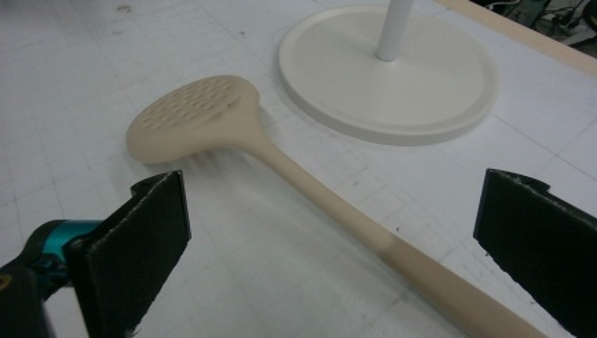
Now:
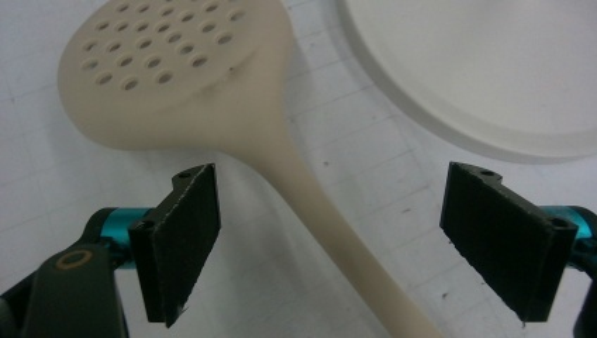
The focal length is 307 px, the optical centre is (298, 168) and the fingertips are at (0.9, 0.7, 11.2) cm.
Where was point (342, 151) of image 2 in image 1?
[305, 158]
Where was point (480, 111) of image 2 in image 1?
[384, 119]
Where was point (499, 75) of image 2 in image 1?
[390, 100]
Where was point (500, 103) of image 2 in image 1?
[395, 113]
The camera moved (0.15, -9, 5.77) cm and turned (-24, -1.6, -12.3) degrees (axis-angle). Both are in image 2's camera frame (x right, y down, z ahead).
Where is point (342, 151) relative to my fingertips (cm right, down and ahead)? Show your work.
In image 1: (305, 158)
Lens distortion: small
Corrected for the turn = (305, 158) rotated by (24, 1.6, 12.3) degrees = (332, 23)
Shift in y = 23 - 151 = -128 px
Pixels from centre = 23 - 168 = -145 px
Depth = (focal length * move down - pixels from centre * move ahead) / shift = (307 * (-9) - (-145) * 5.77) / (-128) = (-2763 - (-836.65)) / (-128) = -1926.35 / (-128) = 15.0 cm
Right of the camera = (x - centre x) * depth / focal length = (342 - 298) * 15.0 / 307 = 2.1 cm
Down from the camera = (y - centre y) * depth / focal length = (151 - 168) * 15.0 / 307 = -0.8 cm
Offset = (right, down, depth) - fingertips = (2.1, -0.8, 15.0) - (0.9, 0.7, 11.2) = (1.2, -1.5, 3.8) cm
Between the fingers? no
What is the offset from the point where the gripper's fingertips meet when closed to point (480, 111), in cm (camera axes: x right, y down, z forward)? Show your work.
In image 1: (384, 119)
Lens distortion: small
Corrected for the turn = (384, 119) rotated by (24, 1.6, 12.3) degrees = (434, -6)
Shift in y = -6 - 111 = -117 px
Pixels from centre = -6 - 168 = -174 px
Depth = (focal length * move down - pixels from centre * move ahead) / shift = (307 * (-9) - (-174) * 5.77) / (-117) = (-2763 - (-1003.98)) / (-117) = -1759.02 / (-117) = 15.0 cm
Right of the camera = (x - centre x) * depth / focal length = (480 - 298) * 15.0 / 307 = 8.9 cm
Down from the camera = (y - centre y) * depth / focal length = (111 - 168) * 15.0 / 307 = -2.8 cm
Offset = (right, down, depth) - fingertips = (8.9, -2.8, 15.0) - (0.9, 0.7, 11.2) = (8.0, -3.5, 3.8) cm
Between the fingers? no
